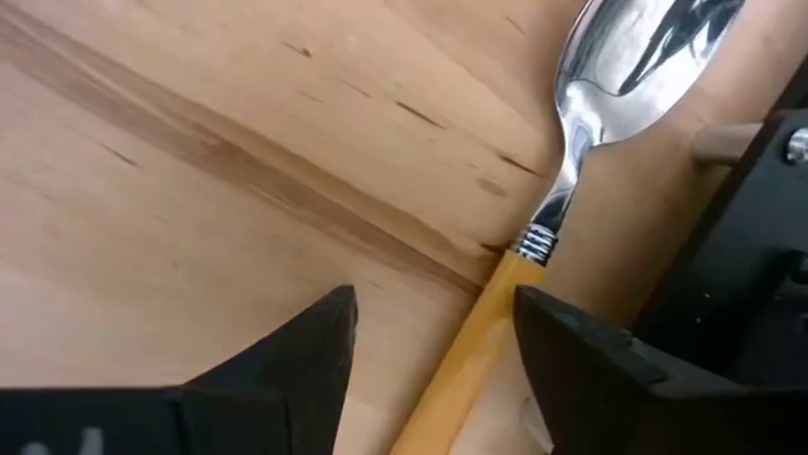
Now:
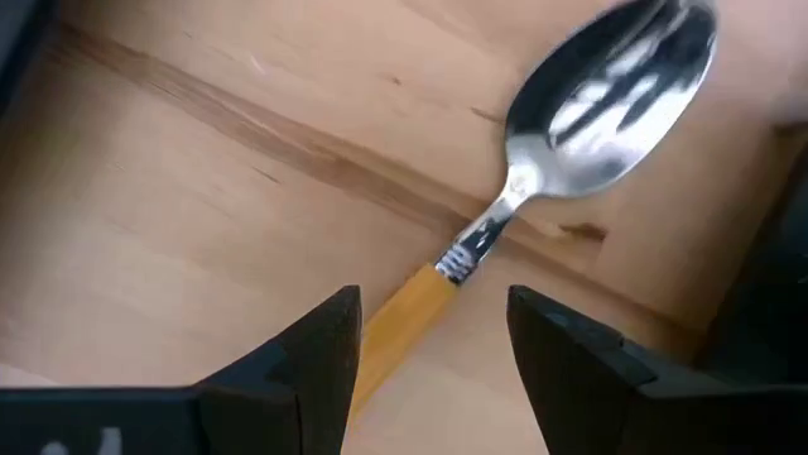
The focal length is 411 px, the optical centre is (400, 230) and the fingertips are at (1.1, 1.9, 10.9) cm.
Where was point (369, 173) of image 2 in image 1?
[259, 165]
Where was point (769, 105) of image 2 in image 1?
[694, 136]
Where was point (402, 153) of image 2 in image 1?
[303, 145]
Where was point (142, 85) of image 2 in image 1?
out of view
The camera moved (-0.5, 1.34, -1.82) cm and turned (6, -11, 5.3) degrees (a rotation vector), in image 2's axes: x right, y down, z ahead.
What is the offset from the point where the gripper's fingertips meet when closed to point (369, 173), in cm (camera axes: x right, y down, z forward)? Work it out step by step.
In image 1: (259, 165)
Lens distortion: small
Without the rotation = (259, 165) rotated by (-6, 11, -5.3) degrees = (340, 220)
Disparity in y = 220 - 173 = 47 px
Pixels from centre = 220 - 230 = -10 px
Depth = (focal length × move down - pixels from centre × move ahead) / disparity = (411 × 1.34 - (-10) × (-1.82)) / 47 = (550.74 - 18.2) / 47 = 532.54 / 47 = 11.3 cm
Right of the camera = (x - centre x) × depth / focal length = (369 - 400) × 11.3 / 411 = -0.9 cm
Down from the camera = (y - centre y) × depth / focal length = (173 - 230) × 11.3 / 411 = -1.6 cm
From the fingertips = (right, down, depth) - fingertips = (-0.9, -1.6, 11.3) - (1.1, 1.9, 10.9) = (-2.0, -3.5, 0.4) cm
Would closing now pinch that exact spot? no
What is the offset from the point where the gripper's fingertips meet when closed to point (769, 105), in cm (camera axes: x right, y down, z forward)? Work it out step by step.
In image 1: (694, 136)
Lens distortion: small
Without the rotation = (694, 136) rotated by (-6, 11, -5.3) degrees = (814, 133)
Disparity in x = 814 - 769 = 45 px
Pixels from centre = 814 - 400 = 414 px
Depth = (focal length × move right - pixels from centre × move ahead) / disparity = (411 × (-0.5) - 414 × (-1.82)) / 45 = (-205.5 - (-753.48)) / 45 = 547.98 / 45 = 12.2 cm
Right of the camera ≈ 11.1 cm
Down from the camera ≈ -3.8 cm
From the fingertips = (right, down, depth) - fingertips = (11.1, -3.8, 12.2) - (1.1, 1.9, 10.9) = (10.0, -5.7, 1.3) cm
Would closing now pinch that exact spot? no
